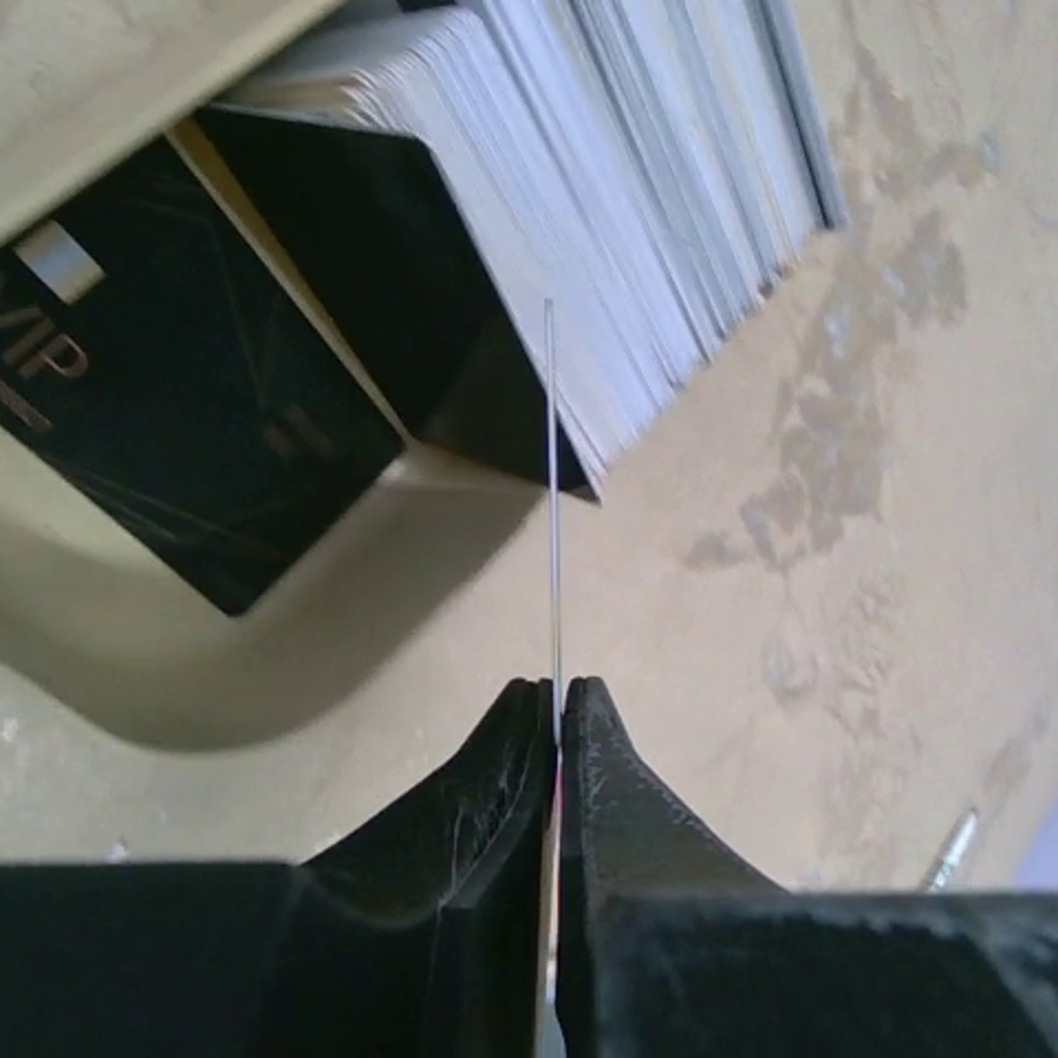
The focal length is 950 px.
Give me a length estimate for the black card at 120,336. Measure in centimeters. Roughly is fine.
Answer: 8cm.
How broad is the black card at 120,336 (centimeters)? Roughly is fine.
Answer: 5cm.
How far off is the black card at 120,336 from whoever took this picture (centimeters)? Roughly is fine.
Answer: 17cm.
